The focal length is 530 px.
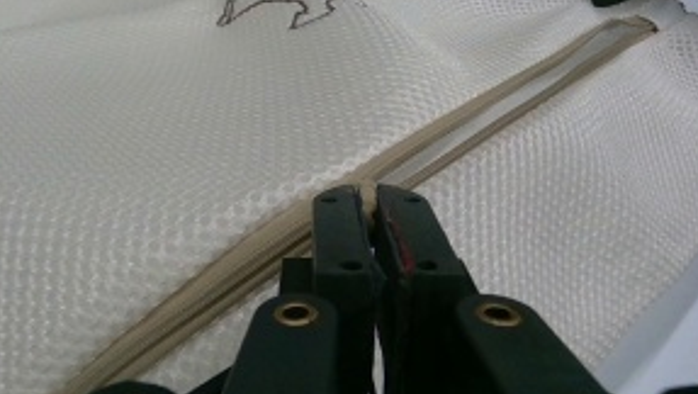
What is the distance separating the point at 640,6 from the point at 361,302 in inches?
11.82

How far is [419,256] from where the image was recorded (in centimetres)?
8.3

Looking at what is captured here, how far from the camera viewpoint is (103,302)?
12.8 centimetres

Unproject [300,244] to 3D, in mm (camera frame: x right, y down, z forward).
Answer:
(-13, 13, 143)

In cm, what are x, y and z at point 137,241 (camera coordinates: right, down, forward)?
(-5.8, 1.2, 14.0)

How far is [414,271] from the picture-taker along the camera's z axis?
7.9 centimetres

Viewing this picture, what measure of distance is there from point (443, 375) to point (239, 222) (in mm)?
82

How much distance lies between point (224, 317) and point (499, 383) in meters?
0.086

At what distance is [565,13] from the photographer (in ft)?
0.984

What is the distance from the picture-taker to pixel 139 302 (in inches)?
5.11

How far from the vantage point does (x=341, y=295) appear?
3.13 inches

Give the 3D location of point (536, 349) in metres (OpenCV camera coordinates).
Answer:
(0.023, 0.019, 0.067)

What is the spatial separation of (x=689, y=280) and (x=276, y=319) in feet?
0.810

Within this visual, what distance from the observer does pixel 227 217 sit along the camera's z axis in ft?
0.475

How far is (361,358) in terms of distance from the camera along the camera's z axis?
0.082 meters

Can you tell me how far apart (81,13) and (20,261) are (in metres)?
0.212

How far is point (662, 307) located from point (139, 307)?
21.9 cm

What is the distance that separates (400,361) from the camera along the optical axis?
0.266 feet
